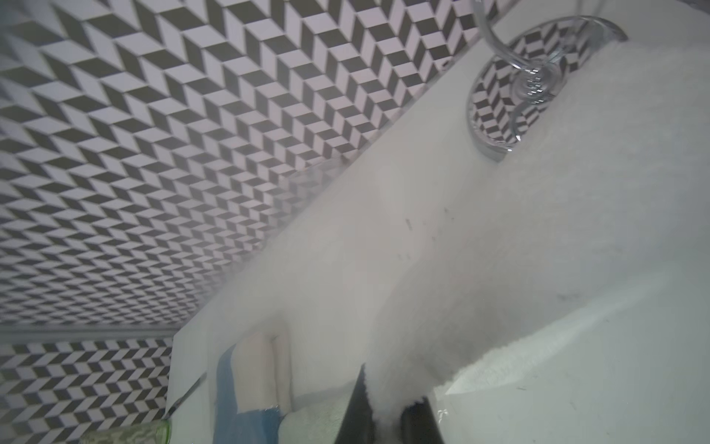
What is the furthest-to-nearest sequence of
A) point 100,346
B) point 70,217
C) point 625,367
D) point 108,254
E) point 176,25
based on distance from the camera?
point 100,346
point 108,254
point 70,217
point 176,25
point 625,367

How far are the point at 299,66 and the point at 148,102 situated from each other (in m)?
0.191

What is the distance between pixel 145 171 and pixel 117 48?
16.4 centimetres

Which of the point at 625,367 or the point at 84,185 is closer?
the point at 625,367

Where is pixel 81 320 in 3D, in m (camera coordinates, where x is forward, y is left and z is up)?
(0.604, 0.686, -0.212)

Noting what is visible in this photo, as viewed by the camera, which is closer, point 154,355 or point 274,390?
point 274,390

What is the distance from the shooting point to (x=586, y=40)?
0.234 metres

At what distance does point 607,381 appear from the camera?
18.2 centimetres

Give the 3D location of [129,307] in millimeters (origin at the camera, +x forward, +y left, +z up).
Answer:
(622, 584, -189)

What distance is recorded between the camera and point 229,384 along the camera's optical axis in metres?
0.422

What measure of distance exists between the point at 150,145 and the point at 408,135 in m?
0.363

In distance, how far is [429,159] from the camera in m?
0.319

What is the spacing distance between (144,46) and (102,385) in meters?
0.740

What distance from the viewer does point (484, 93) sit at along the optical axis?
10.84 inches

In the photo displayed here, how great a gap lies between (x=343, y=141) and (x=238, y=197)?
8.79 inches

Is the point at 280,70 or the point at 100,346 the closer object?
the point at 280,70

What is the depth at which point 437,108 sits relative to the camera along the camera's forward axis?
33.3 centimetres

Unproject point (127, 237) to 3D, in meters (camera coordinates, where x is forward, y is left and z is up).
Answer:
(0.461, 0.437, -0.019)

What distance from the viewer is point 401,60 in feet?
1.136

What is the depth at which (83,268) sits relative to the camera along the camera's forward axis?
1.600 ft

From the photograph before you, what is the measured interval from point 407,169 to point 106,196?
1.517ft

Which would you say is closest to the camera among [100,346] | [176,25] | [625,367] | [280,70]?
[625,367]

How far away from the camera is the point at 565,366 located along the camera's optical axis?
197 millimetres
